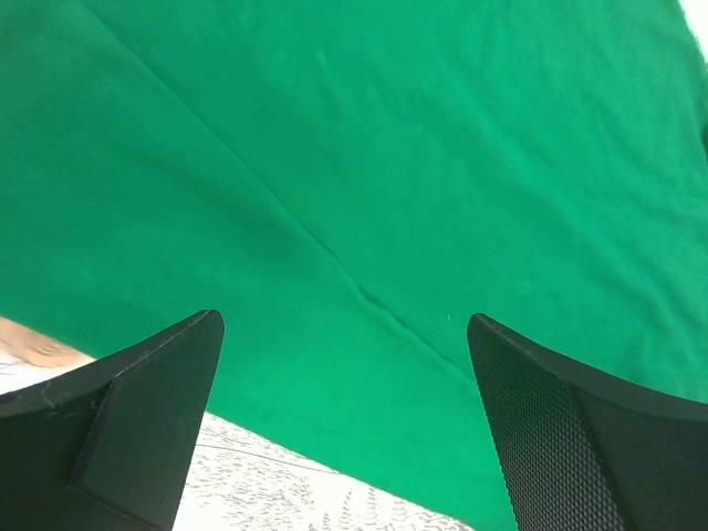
### In terms of depth, which comes first from the camera: the spot at pixel [291, 503] or the green cloth seen at [388, 166]?
The green cloth seen at [388, 166].

### Is the spot at pixel [166, 280] nearer to the camera than the spot at pixel [655, 416], or the other way round?
The spot at pixel [655, 416] is nearer the lens.

### Say which is more distant from the camera: the spot at pixel [103, 475] or the spot at pixel [343, 470].
The spot at pixel [343, 470] is more distant.

### depth from camera for the spot at pixel [477, 180]
Maybe 0.25 meters.

### Would the spot at pixel [228, 426] be more than 0.38 meters from the camera in this shot? (Y/N)
N.

### Distance from the spot at pixel [103, 475] to the green cloth seen at [388, 166]?
That's roughly 0.18 meters.

